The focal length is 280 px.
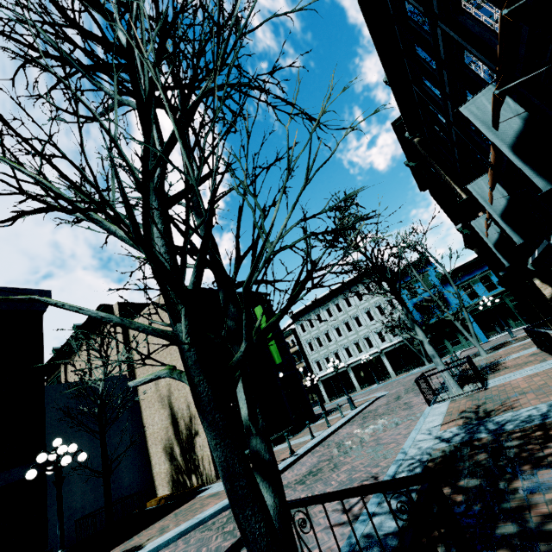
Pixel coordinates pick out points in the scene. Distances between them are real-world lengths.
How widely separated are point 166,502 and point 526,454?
1772 centimetres

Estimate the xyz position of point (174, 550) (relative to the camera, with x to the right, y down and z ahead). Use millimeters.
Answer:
(-2671, 7239, 7273)

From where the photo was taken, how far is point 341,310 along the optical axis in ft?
128

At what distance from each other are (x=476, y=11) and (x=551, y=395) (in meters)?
9.06

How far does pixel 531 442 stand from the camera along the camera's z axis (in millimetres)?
4812

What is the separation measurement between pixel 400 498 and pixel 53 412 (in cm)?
1899

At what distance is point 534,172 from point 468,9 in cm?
415

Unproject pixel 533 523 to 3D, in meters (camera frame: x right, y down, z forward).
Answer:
(2.89, 2.78, 3.09)

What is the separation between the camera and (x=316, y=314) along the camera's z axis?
4122cm

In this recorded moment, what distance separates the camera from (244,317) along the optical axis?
2162 millimetres

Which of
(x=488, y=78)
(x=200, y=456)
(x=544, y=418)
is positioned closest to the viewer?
(x=544, y=418)

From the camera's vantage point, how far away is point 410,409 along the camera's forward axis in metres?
12.3

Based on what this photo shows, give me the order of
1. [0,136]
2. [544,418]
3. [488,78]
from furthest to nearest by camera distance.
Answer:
[488,78] > [544,418] > [0,136]

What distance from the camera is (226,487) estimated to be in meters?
2.00

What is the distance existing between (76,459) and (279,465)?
40.4 ft

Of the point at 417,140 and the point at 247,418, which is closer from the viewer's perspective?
the point at 247,418

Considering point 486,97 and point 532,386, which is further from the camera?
point 532,386

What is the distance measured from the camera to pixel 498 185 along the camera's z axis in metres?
10.3

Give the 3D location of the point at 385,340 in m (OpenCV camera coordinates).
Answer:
(13.96, 8.16, 35.03)

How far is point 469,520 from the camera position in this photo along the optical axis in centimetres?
355

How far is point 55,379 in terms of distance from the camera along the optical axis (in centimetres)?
2681

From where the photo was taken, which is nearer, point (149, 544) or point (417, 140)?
point (149, 544)

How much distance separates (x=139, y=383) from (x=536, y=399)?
8872mm
